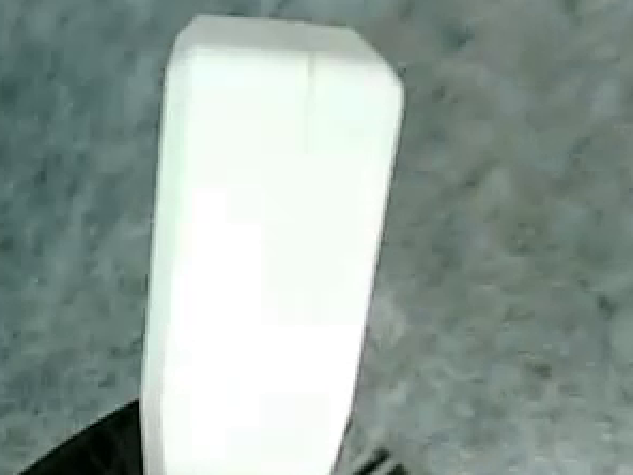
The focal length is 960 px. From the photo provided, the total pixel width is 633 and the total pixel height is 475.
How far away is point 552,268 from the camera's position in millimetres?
156

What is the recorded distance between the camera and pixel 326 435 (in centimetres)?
10.5

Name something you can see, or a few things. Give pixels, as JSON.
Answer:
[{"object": "white rectangular socket block", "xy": [264, 259]}]

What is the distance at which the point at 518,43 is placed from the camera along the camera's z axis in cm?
13.4

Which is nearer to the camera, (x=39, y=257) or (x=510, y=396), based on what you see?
(x=39, y=257)

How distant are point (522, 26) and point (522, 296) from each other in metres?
0.045

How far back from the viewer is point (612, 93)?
142 mm

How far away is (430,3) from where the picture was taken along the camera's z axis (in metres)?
0.128

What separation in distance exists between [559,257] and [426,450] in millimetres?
41

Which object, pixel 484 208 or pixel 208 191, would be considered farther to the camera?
pixel 484 208

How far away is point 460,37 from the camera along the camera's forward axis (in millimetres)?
131

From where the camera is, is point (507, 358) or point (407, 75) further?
point (507, 358)

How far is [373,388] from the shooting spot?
160 mm

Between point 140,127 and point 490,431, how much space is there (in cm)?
8.4

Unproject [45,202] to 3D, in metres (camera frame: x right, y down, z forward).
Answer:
(-0.037, -0.005, 0.129)

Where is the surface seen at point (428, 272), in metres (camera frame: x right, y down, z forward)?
(0.017, 0.005, 0.150)

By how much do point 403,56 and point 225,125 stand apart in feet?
0.155

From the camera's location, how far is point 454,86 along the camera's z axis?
0.443 ft
